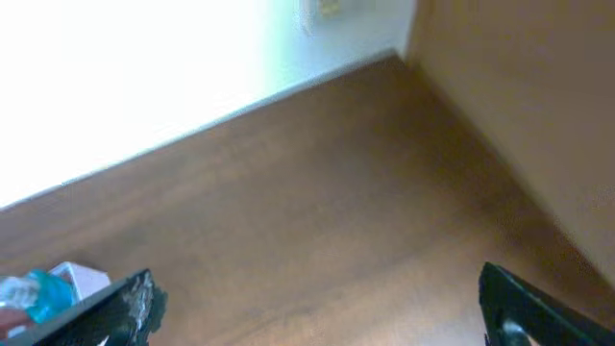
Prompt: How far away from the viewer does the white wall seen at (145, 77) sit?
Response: ~50.8 centimeters

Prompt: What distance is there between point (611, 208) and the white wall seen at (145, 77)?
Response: ~72.6 centimeters

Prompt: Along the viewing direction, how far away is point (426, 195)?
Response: ~55.4 centimeters

